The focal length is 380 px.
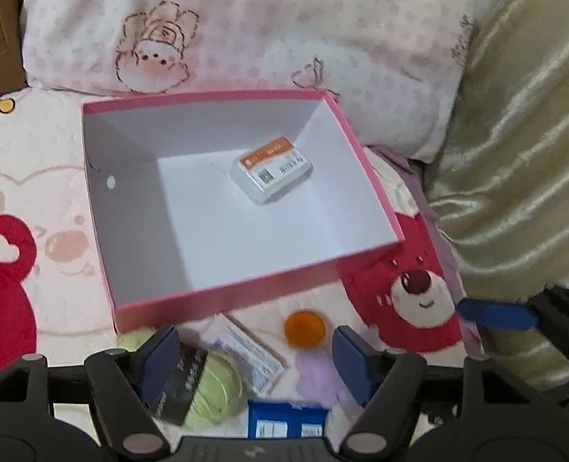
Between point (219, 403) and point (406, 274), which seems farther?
point (406, 274)

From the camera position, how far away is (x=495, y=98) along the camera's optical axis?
709 millimetres

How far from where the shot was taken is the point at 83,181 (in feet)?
1.267

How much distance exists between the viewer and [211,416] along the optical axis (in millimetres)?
273

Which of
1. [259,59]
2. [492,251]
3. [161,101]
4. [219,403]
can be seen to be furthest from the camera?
[492,251]

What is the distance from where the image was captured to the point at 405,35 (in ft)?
1.467

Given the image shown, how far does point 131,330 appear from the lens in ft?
0.970

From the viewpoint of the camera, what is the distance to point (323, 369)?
0.362 metres

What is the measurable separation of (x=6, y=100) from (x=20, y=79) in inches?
1.30

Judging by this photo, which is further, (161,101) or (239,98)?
(239,98)

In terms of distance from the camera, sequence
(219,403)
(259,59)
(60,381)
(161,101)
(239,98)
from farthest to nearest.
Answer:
(259,59), (239,98), (161,101), (219,403), (60,381)

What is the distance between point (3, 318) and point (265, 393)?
26.7 cm

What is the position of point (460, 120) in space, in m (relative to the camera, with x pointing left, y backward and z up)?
(-0.415, -0.802, 0.260)

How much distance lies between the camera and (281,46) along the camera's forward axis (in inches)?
17.55

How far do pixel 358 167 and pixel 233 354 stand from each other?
0.239 meters

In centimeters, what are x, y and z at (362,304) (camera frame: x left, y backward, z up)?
(-9.3, -44.2, -8.6)

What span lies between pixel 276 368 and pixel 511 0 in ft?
2.751

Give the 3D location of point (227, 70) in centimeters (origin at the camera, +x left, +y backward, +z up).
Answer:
(6.9, -45.0, 20.4)

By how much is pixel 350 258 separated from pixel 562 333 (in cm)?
20.5

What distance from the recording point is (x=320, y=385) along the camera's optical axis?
35.4cm

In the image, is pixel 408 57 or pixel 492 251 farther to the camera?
pixel 492 251

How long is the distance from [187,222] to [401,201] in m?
0.307

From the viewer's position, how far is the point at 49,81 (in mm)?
397
